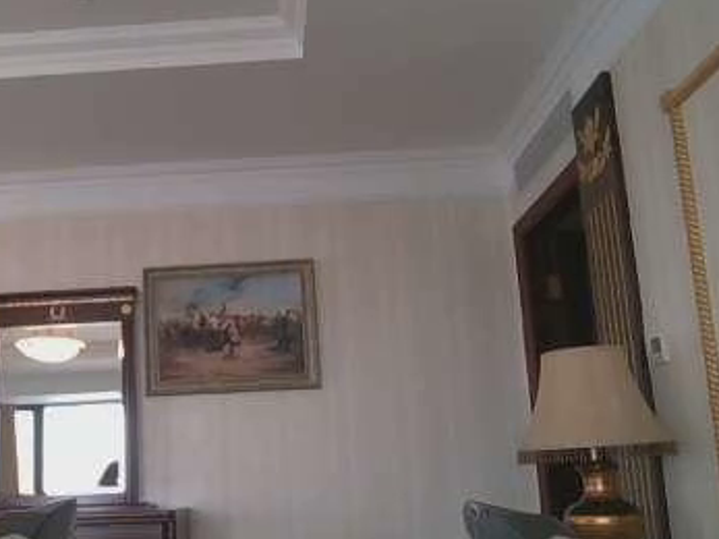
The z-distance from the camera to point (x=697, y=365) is 2.3 metres.
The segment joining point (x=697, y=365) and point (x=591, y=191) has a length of 0.8 metres.
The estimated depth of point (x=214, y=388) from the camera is 3.6 metres.
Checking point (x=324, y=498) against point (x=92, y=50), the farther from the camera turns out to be point (x=324, y=498).
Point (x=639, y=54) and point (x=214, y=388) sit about 2.1 metres from each other.
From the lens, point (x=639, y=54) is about 2.6 metres away.
